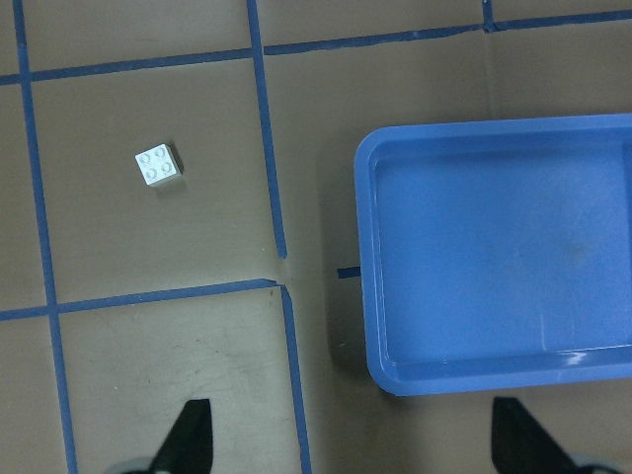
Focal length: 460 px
Q1. Along the gripper's forward direction, how far do the fingertips have left to the tray at <367, 297>?
A1. around 28.7 centimetres

Q2. Is the tool tip left of the tray at <367, 297>? (yes/no)
A2. yes

